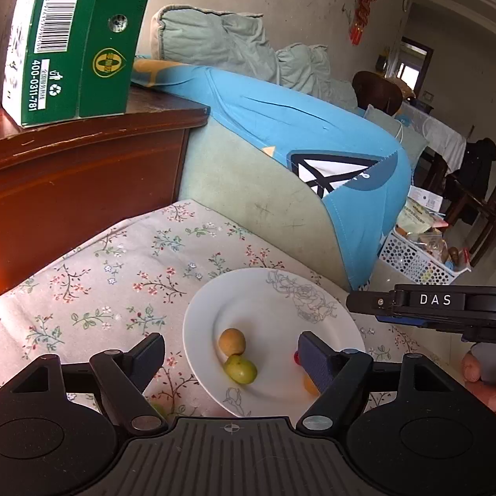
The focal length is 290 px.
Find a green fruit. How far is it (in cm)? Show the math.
Location: (239, 368)
Edges: (233, 380), (248, 359)
Size in the image = √((248 - 233)² + (380 - 359)²) = 26 px
Real size ≈ 2.3 cm
Depth = focal length · real size / size in the image = 290 · 2.3 / 26 = 25.7 cm
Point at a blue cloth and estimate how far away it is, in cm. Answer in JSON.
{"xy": [266, 114], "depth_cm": 34.4}
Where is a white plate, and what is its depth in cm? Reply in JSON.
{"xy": [270, 305], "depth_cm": 33.9}
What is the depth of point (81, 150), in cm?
26.4
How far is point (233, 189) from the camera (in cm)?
42.3
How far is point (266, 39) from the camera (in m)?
0.753
